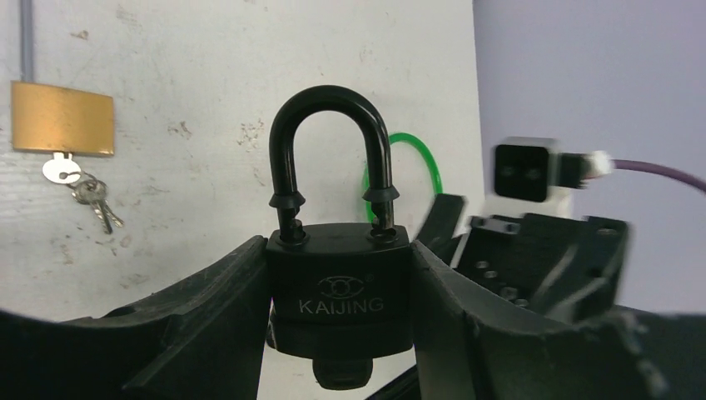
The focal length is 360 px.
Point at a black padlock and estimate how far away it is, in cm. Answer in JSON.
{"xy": [336, 262], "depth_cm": 12.1}
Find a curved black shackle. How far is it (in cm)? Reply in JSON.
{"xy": [327, 97], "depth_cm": 11.6}
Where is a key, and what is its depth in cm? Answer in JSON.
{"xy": [89, 193], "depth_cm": 27.0}
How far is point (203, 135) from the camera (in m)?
0.335
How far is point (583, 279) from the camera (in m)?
0.185
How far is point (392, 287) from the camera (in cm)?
12.7
